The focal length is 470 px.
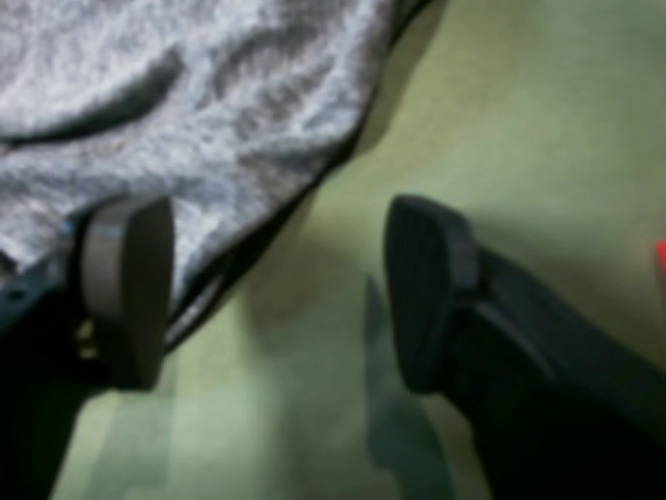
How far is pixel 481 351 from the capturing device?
7.7 cm

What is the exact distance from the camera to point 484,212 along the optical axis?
13.8 cm

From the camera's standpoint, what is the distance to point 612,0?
14.7 cm

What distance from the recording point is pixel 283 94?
0.470 feet

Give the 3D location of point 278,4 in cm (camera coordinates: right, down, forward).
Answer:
(-1.7, -7.4, 14.2)

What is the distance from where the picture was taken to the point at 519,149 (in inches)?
5.54

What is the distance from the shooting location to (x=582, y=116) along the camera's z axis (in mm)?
141

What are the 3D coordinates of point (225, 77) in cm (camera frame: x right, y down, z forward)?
(-3.4, -5.4, 14.4)

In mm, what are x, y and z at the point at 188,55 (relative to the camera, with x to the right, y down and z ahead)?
(-46, -61, 144)

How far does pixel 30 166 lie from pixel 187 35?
0.07m

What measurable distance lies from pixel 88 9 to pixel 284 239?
0.10 meters

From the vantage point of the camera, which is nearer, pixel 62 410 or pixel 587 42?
pixel 62 410

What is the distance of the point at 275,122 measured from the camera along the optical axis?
0.467ft

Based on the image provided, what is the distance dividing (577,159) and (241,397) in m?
0.12

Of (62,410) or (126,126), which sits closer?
(62,410)

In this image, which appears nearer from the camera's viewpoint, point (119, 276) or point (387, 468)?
point (119, 276)

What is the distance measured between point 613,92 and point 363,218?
78mm

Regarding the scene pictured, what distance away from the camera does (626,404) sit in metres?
0.06

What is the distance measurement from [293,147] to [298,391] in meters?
0.07

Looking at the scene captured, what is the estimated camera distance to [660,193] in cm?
13.7

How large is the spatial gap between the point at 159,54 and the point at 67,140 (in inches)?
1.68
